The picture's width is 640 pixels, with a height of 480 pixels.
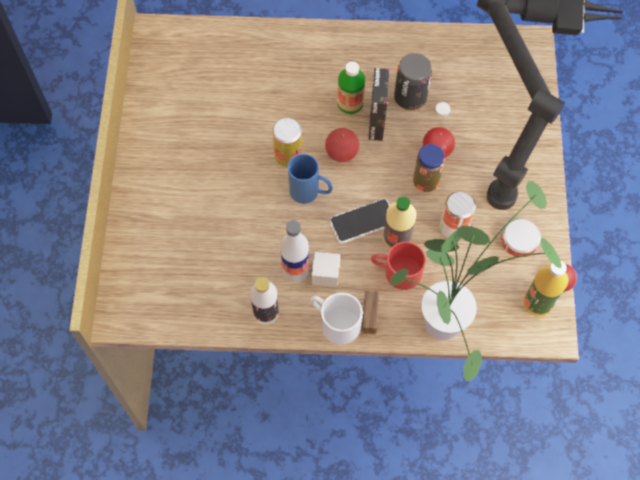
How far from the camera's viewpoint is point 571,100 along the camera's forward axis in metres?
3.340

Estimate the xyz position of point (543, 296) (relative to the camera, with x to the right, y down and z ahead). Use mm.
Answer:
(473, 119, 2093)

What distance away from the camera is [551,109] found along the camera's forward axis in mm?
2057

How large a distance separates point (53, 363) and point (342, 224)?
1.157 metres

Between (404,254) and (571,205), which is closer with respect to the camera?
(404,254)

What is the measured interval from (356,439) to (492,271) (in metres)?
0.851

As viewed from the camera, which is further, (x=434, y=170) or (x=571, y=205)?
(x=571, y=205)

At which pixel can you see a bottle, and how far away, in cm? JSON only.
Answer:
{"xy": [399, 222], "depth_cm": 213.5}

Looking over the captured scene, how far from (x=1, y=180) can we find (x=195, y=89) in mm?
1073

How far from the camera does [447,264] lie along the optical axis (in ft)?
6.722

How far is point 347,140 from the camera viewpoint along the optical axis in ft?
7.532

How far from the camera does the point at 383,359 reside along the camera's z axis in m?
2.963

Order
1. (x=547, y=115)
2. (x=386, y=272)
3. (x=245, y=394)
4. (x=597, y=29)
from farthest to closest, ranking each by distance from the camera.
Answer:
1. (x=597, y=29)
2. (x=245, y=394)
3. (x=386, y=272)
4. (x=547, y=115)

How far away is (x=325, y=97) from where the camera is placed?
2.430 m

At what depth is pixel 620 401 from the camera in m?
2.912

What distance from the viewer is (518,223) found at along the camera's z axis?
2251 mm

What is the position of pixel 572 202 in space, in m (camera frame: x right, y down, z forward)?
(0.812, -0.121, 3.181)

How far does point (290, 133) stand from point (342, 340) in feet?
1.590

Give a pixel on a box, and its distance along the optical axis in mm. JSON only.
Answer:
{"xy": [378, 104], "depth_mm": 2233}
